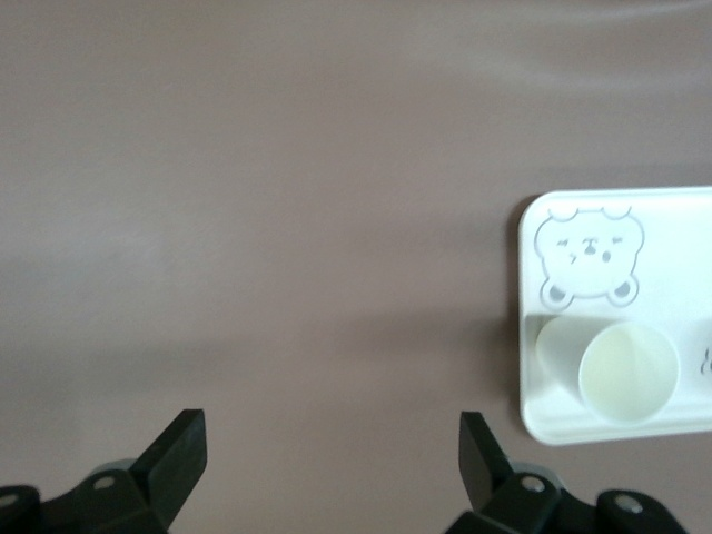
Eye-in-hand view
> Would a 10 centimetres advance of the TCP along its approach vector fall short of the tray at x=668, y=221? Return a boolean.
True
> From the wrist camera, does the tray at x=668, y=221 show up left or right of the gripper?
right
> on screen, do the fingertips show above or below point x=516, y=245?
Below
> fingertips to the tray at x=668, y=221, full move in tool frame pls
Right: 28.7 centimetres, up: 8.7 centimetres and forward: 22.9 centimetres
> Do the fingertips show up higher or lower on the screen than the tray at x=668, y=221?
Lower
